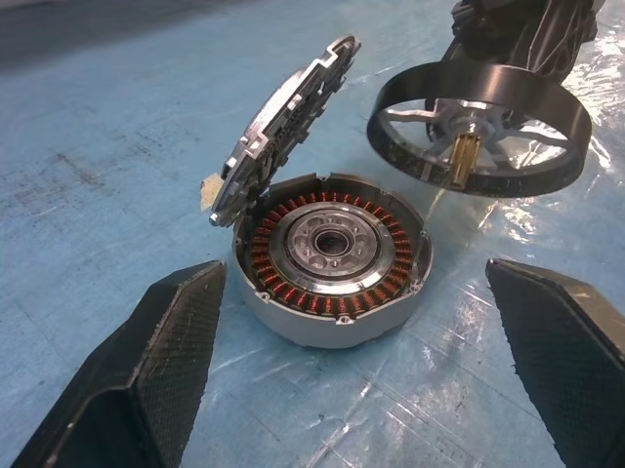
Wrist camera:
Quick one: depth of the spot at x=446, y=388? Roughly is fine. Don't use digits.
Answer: six inches
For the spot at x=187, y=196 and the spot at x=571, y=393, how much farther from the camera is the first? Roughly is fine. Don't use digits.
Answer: seven inches
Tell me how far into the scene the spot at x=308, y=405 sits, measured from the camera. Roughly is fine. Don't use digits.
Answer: six inches
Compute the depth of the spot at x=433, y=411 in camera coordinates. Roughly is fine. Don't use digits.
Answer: six inches
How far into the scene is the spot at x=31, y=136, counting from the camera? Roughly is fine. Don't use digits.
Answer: eleven inches
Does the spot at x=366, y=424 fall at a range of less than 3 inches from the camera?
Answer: no
